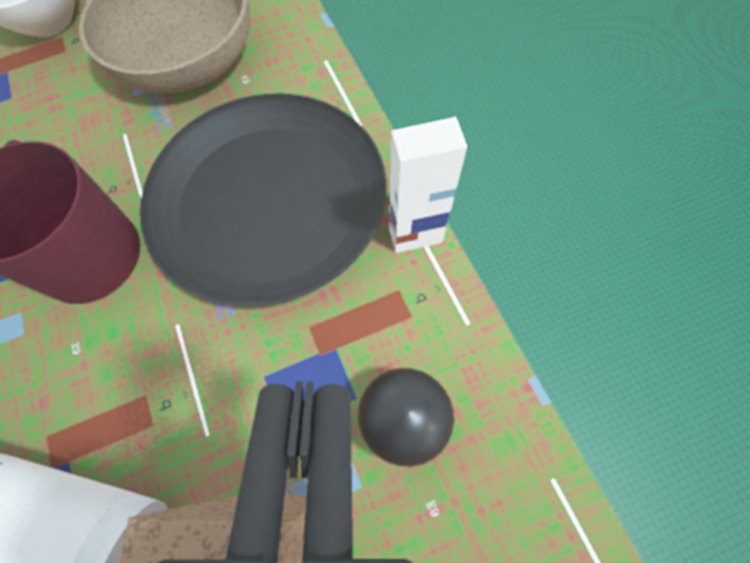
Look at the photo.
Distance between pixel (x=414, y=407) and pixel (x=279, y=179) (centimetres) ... 21.8
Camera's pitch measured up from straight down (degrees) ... 23
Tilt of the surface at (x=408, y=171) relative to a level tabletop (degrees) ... 90
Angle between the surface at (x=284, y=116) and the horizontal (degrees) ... 30
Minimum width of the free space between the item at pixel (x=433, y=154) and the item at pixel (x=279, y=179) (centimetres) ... 0.5
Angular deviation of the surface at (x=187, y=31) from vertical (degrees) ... 90
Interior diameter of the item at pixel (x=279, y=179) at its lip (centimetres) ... 18.6
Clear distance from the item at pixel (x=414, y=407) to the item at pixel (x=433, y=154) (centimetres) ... 9.3
